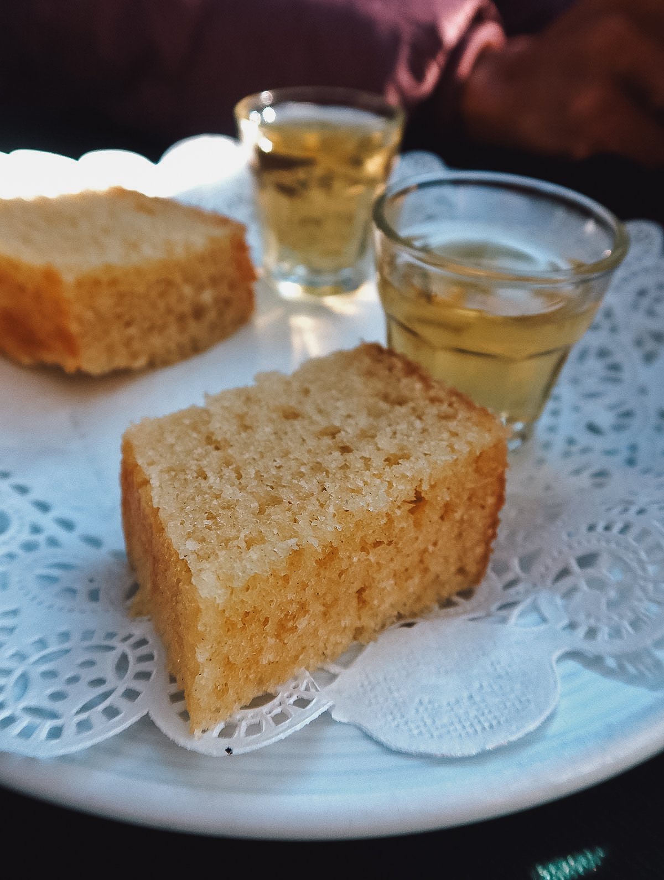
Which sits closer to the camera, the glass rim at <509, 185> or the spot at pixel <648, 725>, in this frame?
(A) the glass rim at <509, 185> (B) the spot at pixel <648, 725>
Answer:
B
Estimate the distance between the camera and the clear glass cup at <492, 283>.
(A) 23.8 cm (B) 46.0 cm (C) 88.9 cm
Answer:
A
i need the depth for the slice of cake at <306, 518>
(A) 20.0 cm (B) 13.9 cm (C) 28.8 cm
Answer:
A
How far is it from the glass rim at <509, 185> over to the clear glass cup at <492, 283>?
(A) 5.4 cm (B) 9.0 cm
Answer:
A
